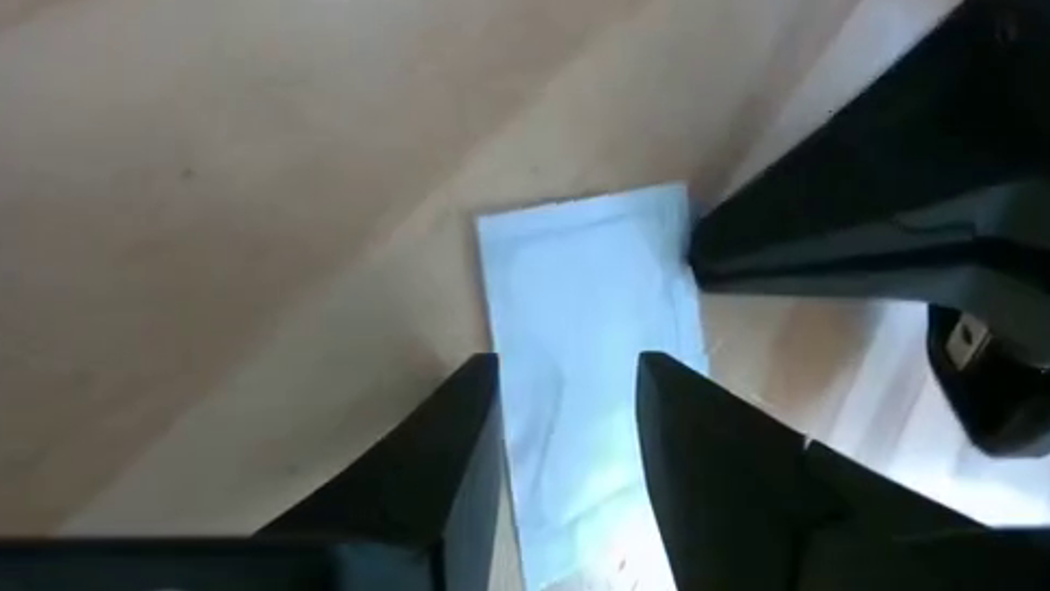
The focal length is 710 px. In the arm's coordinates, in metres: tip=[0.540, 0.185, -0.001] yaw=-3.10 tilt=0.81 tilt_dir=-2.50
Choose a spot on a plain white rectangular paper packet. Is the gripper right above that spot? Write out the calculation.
Plain white rectangular paper packet: pixel (592, 293)
Spot straight below the gripper: (561, 391)
Offset right in the picture: about 0.007 m
Offset up in the picture: about 0.017 m
Picture right, in the arm's axes = (cos(yaw), sin(yaw)) = (cos(-3.10), sin(-3.10)) = (-0.999, -0.042)
Picture up, in the arm's axes = (-sin(yaw), cos(yaw)) = (0.042, -0.999)
Move = offset right * picture right + offset up * picture up = 0.007 * (-0.999, -0.042) + 0.017 * (0.042, -0.999) = (-0.006, -0.017) m
Goal = tip + move = (0.540, 0.185) + (-0.006, -0.017) = (0.534, 0.168) m
Length of the move = sqrt((-0.006)^2 + (-0.017)^2) = 0.018 m
Lined up (within 0.02 m)? 0.018 < 0.02, so yes
